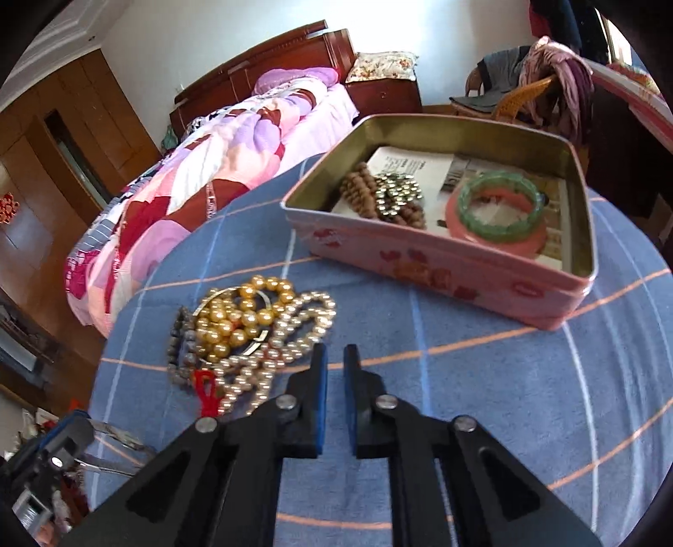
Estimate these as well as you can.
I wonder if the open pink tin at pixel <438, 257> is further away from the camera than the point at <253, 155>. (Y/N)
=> N
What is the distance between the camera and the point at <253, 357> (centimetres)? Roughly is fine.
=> 15 cm
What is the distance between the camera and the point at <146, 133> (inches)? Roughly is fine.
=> 91 in
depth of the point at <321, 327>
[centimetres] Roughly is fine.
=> 16 cm
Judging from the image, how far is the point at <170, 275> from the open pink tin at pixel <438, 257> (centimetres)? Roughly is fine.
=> 26 cm
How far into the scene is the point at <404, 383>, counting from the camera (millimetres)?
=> 121 mm
